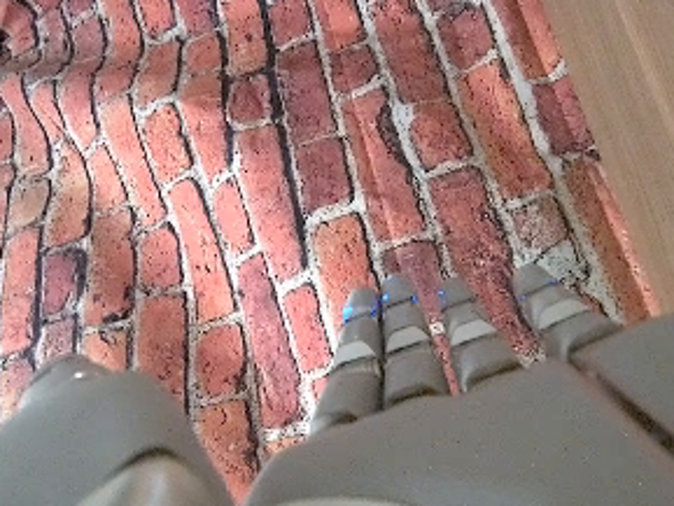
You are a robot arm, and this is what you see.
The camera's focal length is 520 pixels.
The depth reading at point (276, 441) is 56.8 centimeters.
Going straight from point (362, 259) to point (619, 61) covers 27.7 centimeters.
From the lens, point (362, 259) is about 55.0 centimeters away.
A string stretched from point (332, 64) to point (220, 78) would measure 16.2 centimeters.
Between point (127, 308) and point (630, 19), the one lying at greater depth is point (127, 308).
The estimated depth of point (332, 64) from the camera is 67.6 centimeters.
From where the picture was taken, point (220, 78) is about 72.3 centimeters away.
